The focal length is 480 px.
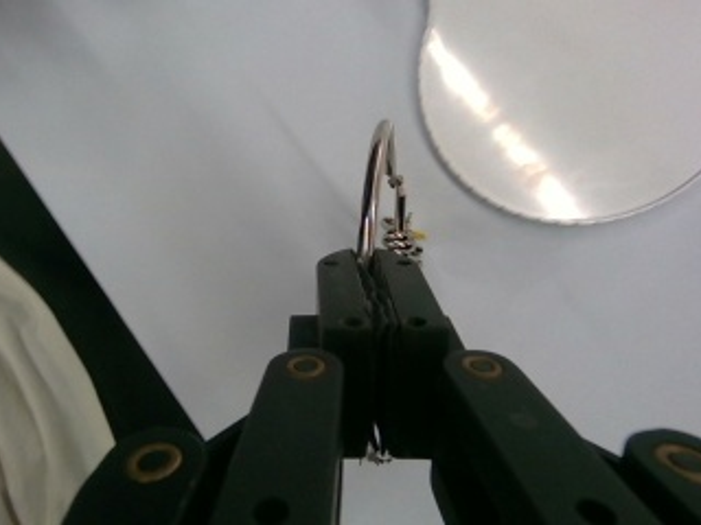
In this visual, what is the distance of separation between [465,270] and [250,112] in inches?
6.57

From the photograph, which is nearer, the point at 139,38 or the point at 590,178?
the point at 590,178

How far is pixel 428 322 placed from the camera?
0.09 m

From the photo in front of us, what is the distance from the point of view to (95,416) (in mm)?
398

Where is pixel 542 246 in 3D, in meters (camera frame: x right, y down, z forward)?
(0.110, -0.010, 0.281)

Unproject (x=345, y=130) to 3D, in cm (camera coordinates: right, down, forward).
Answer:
(-0.4, -8.2, 29.3)

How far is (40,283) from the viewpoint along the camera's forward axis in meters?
0.40

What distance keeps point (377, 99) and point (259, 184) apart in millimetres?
91

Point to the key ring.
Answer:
(375, 191)

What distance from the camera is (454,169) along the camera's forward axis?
27.2 cm

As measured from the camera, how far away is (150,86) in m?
0.31

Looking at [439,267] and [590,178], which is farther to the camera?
[439,267]

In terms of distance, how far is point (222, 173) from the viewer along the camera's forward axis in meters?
0.31

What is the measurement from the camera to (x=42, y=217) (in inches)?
15.73

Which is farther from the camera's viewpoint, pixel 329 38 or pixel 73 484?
pixel 73 484

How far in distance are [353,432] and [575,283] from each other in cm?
23.5

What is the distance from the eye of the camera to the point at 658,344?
277mm

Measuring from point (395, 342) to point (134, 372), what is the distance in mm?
385
